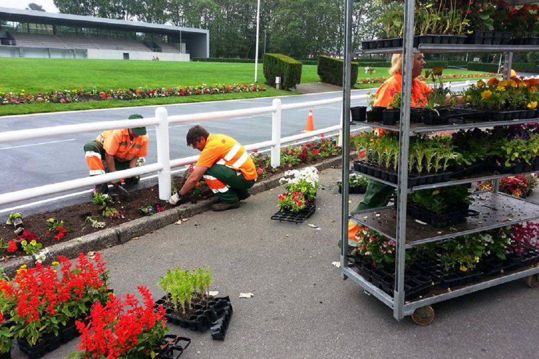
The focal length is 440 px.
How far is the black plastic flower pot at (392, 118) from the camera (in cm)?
353.5
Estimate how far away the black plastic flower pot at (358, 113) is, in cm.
387.9
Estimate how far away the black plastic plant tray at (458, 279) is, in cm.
386.3
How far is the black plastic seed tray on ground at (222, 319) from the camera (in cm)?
358.6
